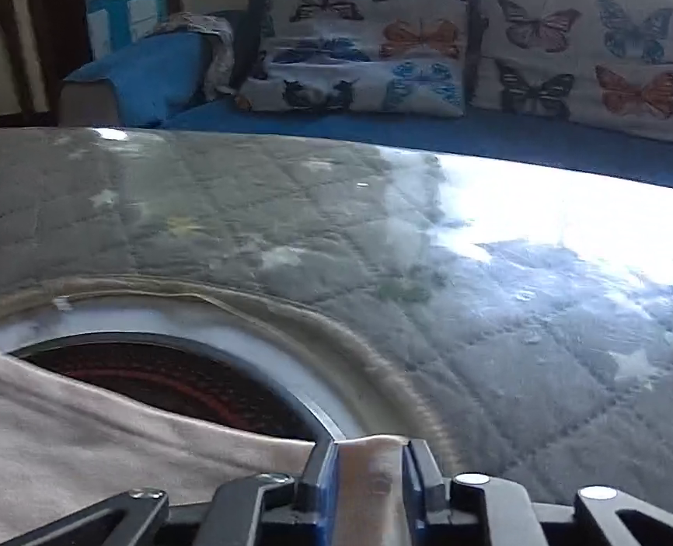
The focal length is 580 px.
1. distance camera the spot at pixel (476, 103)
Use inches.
Estimated at 58.9 inches.
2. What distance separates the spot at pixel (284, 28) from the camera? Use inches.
Roughly 63.9 inches from the viewpoint.
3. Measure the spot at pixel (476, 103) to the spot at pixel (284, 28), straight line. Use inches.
Around 24.2 inches.
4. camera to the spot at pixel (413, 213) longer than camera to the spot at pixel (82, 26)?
nope
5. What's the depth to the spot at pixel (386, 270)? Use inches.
It's about 11.2 inches away.
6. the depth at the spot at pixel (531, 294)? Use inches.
The spot at pixel (531, 294) sits about 10.3 inches away.
